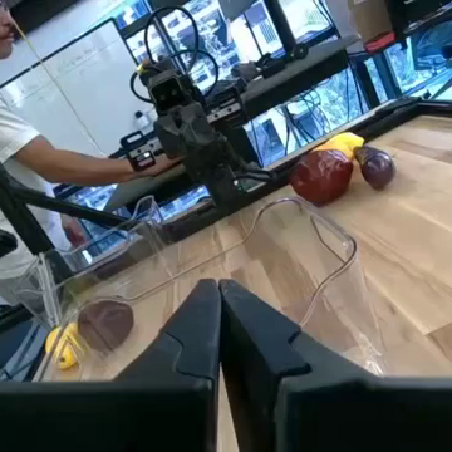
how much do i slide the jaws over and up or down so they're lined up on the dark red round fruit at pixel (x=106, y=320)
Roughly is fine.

0.11 m to the left; 0.24 m down

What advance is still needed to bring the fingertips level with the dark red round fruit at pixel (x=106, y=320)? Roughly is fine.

0.35 m

